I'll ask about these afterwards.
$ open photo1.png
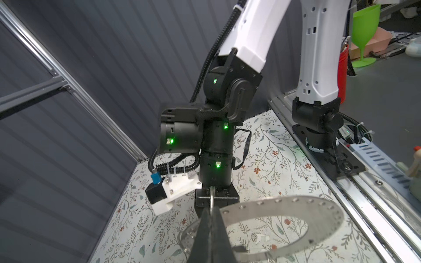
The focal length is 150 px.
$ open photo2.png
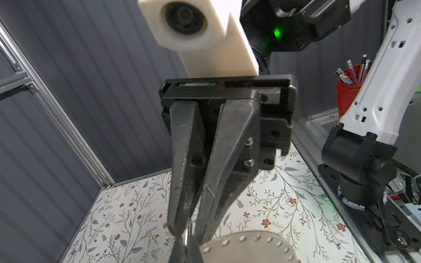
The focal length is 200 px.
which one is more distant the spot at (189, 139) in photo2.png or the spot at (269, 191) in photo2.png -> I think the spot at (269, 191) in photo2.png.
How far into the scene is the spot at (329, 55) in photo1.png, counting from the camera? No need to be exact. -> Around 0.27 m.
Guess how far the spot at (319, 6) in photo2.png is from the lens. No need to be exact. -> Somewhere near 0.19 m.
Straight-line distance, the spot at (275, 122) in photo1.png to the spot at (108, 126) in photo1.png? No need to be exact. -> That's roughly 0.75 m.
